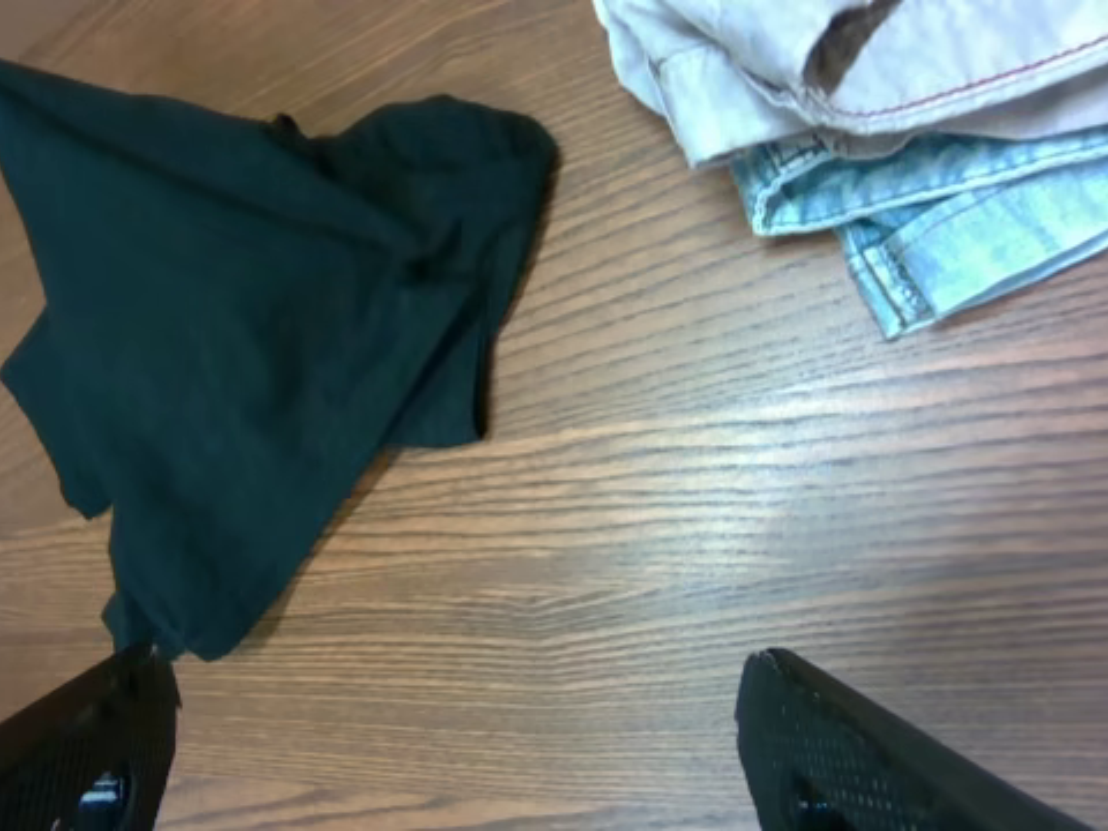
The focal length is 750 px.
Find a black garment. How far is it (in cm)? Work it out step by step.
Location: (280, 266)
Edges: (209, 659), (257, 123)
Apparent size = √((257 − 209)² + (659 − 123)²) = 538 px
Real size ≈ 29.5 cm
Distance = focal length × real size ÷ apparent size = 750 × 29.5 ÷ 538 = 41.1 cm
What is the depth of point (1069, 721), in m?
0.249
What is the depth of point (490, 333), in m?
0.365
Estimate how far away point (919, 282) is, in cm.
26.1
